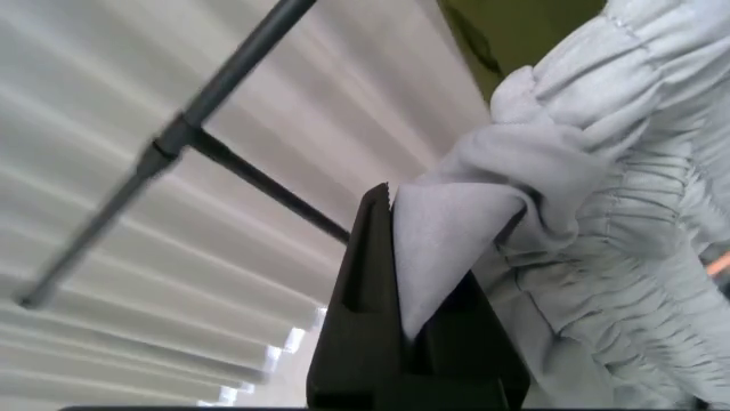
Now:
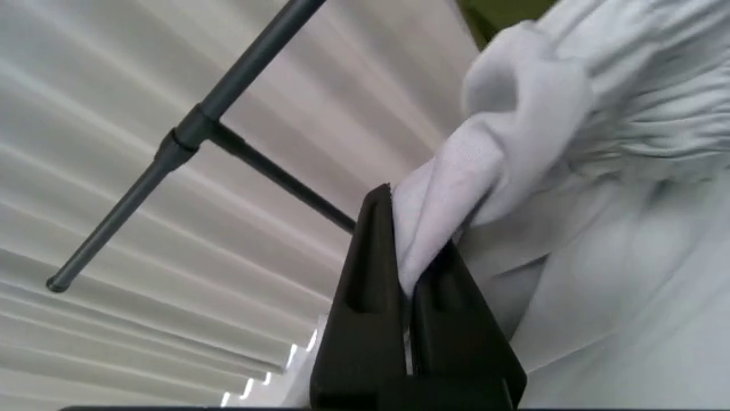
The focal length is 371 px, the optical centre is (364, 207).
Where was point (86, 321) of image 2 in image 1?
[66, 338]
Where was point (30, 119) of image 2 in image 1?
out of view
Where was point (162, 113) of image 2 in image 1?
[140, 122]
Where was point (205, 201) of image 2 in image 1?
[187, 209]
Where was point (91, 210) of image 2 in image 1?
[68, 223]
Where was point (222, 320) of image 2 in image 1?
[209, 328]
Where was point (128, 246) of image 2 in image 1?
[113, 257]
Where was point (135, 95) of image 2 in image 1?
[110, 104]
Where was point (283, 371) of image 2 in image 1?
[273, 377]
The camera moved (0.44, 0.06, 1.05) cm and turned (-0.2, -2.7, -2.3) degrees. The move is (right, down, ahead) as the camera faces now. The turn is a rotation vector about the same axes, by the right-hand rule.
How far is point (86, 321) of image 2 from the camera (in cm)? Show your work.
Match in image 1: (66, 338)
Lens distortion: too large to triangulate
Depth ≈ 137.8 cm
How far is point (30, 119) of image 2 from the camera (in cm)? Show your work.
Match in image 1: out of view, so can't triangulate
Depth ≈ 93.1 cm
